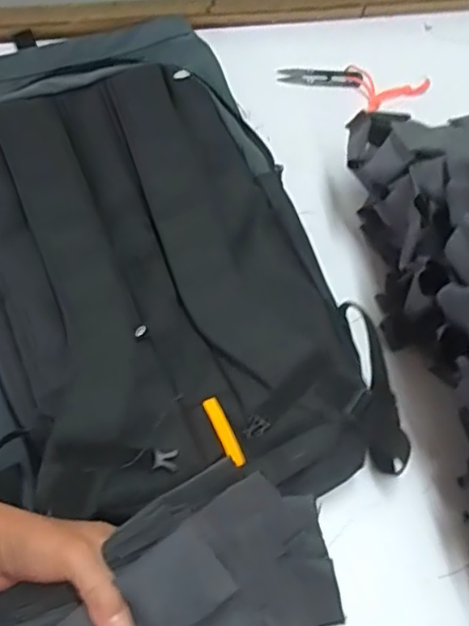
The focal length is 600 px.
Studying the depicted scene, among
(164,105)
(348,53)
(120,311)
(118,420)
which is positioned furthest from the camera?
(348,53)

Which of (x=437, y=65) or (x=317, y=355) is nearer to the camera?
(x=317, y=355)

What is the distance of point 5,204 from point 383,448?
422 mm

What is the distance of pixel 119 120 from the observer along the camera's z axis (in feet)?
2.075

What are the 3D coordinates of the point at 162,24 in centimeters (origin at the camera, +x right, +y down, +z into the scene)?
(-9.3, -36.8, 77.2)

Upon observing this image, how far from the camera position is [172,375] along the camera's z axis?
20.66 inches

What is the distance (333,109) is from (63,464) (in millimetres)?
534

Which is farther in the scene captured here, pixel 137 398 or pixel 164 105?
pixel 164 105

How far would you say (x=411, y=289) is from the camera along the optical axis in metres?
0.601

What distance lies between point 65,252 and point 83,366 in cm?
12.0

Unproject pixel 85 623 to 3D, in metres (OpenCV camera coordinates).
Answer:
(-0.080, 0.167, 0.316)

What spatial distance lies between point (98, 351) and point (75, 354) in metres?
0.020

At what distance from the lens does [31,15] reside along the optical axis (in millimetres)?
778

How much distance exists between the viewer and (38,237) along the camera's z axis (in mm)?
572

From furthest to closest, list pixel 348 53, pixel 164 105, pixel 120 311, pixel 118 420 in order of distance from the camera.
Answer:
pixel 348 53 → pixel 164 105 → pixel 120 311 → pixel 118 420

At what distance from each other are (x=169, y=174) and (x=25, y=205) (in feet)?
0.484

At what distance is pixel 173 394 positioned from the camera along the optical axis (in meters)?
0.516

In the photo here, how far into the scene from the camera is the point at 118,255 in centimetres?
58.4

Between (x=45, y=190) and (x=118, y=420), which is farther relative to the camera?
(x=45, y=190)

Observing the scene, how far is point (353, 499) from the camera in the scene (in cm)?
55.8

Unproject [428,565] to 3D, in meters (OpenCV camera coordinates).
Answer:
(0.169, 0.221, 0.537)

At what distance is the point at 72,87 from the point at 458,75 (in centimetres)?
52.8

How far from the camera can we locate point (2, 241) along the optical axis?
0.557 meters
